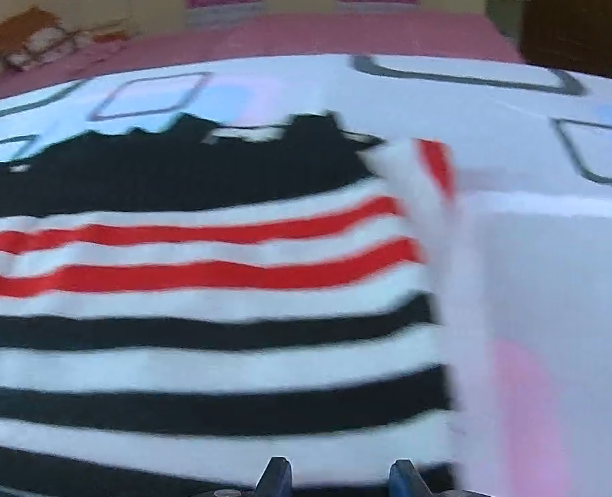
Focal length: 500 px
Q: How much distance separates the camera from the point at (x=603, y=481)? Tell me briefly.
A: The depth is 13.8 centimetres.
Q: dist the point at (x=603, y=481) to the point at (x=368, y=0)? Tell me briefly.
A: roughly 241.0 centimetres
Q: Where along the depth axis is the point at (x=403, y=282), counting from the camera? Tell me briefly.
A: It's roughly 21.6 centimetres from the lens.
